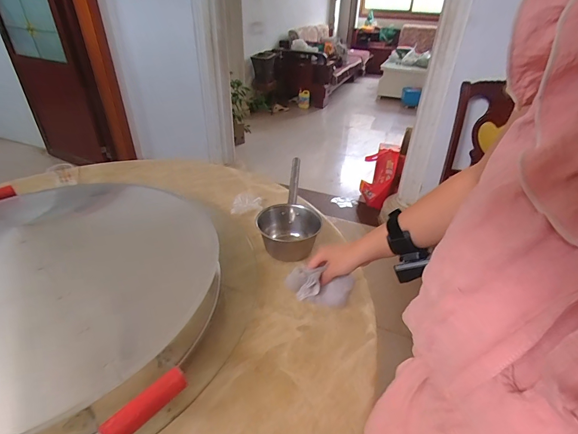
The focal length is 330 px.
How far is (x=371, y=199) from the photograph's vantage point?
226.9cm

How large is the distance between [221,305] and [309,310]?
17.8 centimetres

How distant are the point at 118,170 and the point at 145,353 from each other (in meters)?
0.81

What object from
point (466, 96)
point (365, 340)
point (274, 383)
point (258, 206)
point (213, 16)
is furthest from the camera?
point (213, 16)

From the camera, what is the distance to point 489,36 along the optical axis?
1519 millimetres

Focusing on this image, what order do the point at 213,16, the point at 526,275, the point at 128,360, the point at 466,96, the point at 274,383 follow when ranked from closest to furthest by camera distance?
the point at 526,275, the point at 128,360, the point at 274,383, the point at 466,96, the point at 213,16

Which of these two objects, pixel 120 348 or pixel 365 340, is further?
pixel 365 340

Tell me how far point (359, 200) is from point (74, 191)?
2002mm

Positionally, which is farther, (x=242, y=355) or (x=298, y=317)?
(x=298, y=317)

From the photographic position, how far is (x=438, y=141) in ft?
5.85

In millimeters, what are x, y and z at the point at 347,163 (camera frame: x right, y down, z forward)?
(507, -465, 2888)

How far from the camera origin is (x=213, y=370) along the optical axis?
1.822 ft

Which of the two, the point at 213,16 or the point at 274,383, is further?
the point at 213,16

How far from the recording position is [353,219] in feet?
7.38

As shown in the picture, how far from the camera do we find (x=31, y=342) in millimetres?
433

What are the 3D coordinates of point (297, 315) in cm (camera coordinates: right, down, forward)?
(1.7, 19.8, 66.5)

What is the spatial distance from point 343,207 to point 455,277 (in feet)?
7.18

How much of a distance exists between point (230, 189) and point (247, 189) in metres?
0.06

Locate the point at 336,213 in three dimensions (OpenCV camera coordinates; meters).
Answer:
(0.332, -0.026, 2.306)

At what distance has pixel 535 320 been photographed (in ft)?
0.50

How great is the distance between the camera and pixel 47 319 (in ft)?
1.51

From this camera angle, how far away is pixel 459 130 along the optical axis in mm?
1607

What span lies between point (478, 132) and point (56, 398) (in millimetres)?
1826
